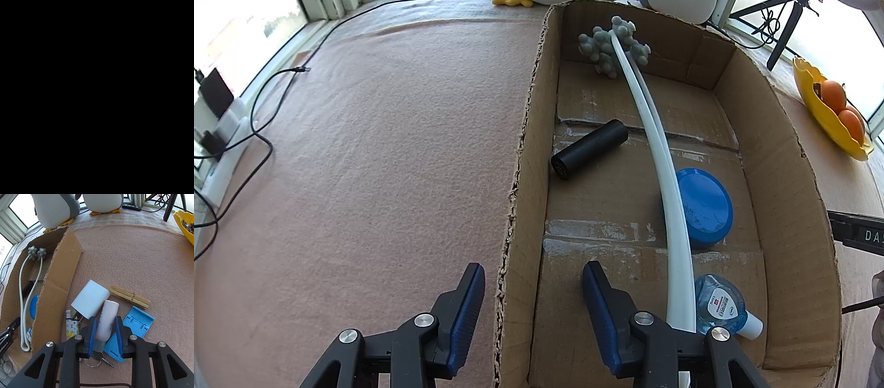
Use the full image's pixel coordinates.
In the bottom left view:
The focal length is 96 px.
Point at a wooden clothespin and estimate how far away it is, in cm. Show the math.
Pixel: (130, 297)
Endpoints: (109, 288), (149, 305)
Span in pixels = √((149 - 109)² + (305 - 288)²) = 43 px
Real span ≈ 5.9 cm
Depth = focal length × real span / span in pixels = 96 × 5.9 / 43 = 13.2 cm
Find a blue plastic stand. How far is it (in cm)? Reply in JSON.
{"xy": [134, 328], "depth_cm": 12.0}
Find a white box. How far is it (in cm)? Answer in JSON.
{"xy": [90, 301], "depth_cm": 12.2}
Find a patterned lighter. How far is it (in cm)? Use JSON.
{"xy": [72, 326], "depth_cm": 13.0}
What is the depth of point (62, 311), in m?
0.138
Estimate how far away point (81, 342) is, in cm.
7.4
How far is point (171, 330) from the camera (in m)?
0.109
